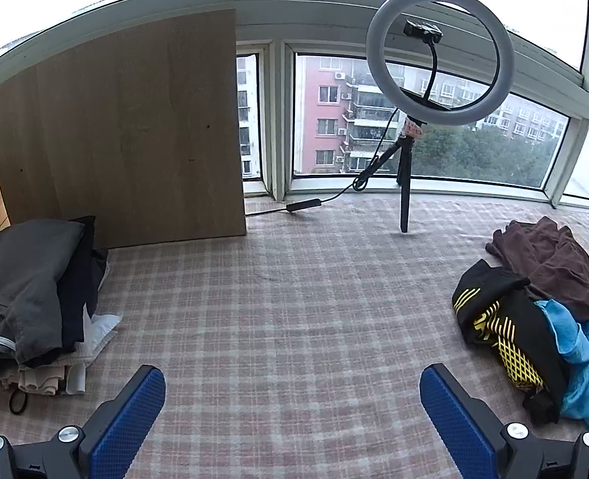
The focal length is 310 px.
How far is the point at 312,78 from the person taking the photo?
55.5 cm

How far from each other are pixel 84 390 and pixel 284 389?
0.274 meters

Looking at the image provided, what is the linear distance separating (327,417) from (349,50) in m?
0.588

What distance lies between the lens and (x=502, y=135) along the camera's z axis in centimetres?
65.6

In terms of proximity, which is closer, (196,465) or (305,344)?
(196,465)

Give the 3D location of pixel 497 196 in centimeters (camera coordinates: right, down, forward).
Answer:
(57.8, -13.9, 73.3)

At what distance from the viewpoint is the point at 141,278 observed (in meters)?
0.473

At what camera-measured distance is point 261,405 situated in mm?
321

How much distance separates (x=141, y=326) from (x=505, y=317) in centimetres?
54.2

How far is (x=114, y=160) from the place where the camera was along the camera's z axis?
0.457 metres

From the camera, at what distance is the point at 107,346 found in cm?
36.7

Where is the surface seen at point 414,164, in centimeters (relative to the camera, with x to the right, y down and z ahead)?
(29.6, -19.1, 70.5)

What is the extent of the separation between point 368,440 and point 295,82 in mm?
607

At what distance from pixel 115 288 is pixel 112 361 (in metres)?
0.143

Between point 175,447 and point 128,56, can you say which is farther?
point 128,56

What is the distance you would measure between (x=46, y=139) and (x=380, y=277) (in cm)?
65.8

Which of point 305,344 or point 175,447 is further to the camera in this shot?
point 305,344

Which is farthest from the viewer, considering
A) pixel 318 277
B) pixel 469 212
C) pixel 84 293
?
pixel 469 212

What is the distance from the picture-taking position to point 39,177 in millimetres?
435

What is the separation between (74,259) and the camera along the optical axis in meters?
0.362

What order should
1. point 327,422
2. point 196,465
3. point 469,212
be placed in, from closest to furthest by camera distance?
point 196,465 < point 327,422 < point 469,212

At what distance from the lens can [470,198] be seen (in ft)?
2.351

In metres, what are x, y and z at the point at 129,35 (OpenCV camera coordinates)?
(-0.261, -0.341, 0.360)
